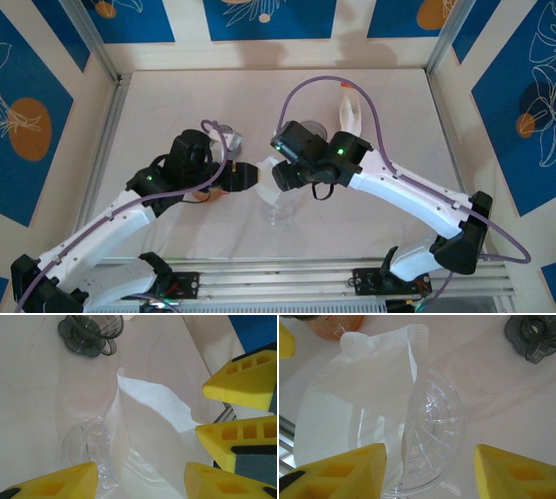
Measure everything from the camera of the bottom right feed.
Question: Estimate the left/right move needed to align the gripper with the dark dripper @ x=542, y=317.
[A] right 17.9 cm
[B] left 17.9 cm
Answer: [A]

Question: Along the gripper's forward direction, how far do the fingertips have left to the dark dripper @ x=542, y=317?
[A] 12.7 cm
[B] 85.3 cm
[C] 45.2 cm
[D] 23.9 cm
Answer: [D]

